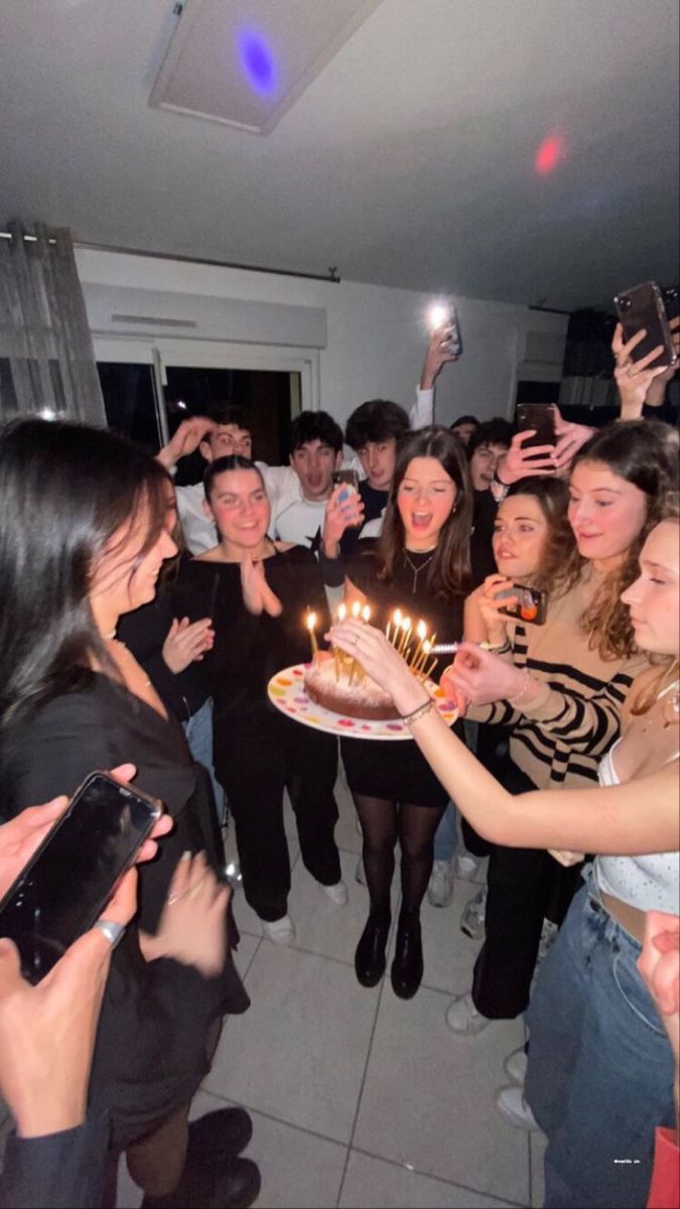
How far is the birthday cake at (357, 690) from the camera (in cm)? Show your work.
Opposite edges: (309, 664), (397, 719)
Physical span ≈ 33.8 cm
Span in pixels = √((397 − 309)² + (719 − 664)²) = 104 px
Focal length ≈ 510 px
Distance from the camera = focal length × physical span / span in pixels = 510 × 33.8 / 104 = 165.8 cm
